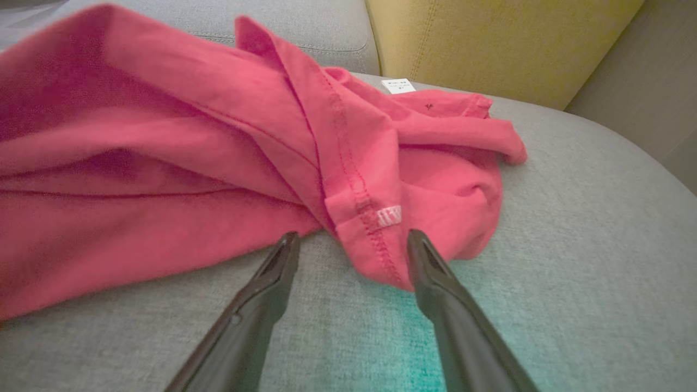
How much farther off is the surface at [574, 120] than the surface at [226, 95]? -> approximately 21.2 cm
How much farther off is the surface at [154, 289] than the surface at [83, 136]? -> approximately 2.2 cm
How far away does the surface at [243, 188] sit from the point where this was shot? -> approximately 11.4 cm
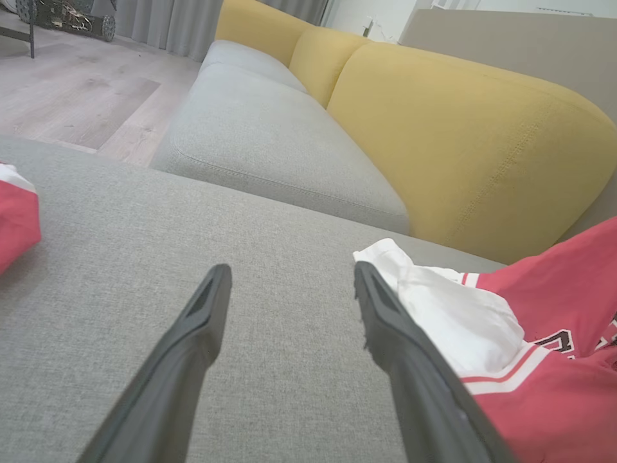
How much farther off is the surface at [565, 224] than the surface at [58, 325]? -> approximately 54.7 cm
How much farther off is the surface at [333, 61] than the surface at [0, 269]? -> approximately 143.5 cm
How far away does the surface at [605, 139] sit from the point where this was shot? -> approximately 62.5 cm
